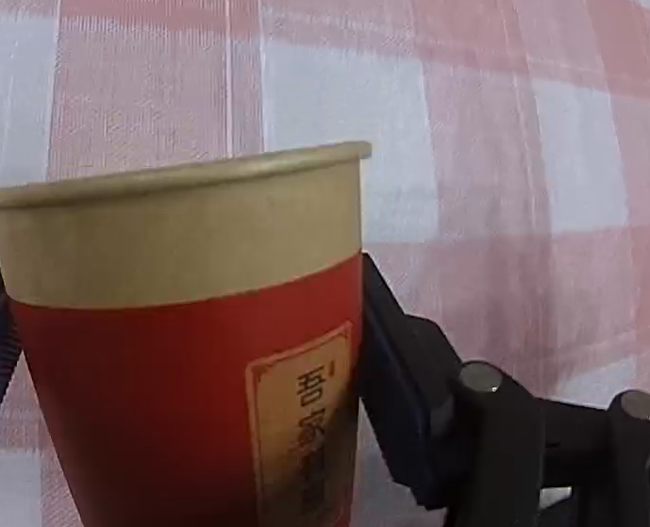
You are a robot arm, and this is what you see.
Would you say the spot at (566, 41) sits under 200 mm away from the camera?
(A) Yes (B) No
B
Which has more distance from the camera: the spot at (173, 452) or the spot at (593, 55)?
(A) the spot at (593, 55) (B) the spot at (173, 452)
A
The spot at (308, 177) is how far from the camera?
(A) 11 mm (B) 21 mm (C) 80 mm (D) 41 mm
C
Which lies at a shorter distance from the camera: the spot at (503, 73) or the spot at (217, 433)?
(A) the spot at (503, 73) (B) the spot at (217, 433)
B
What's the distance between the spot at (173, 452) and the spot at (308, 177)?
(A) 212 mm (B) 97 mm (C) 461 mm (D) 44 mm
D
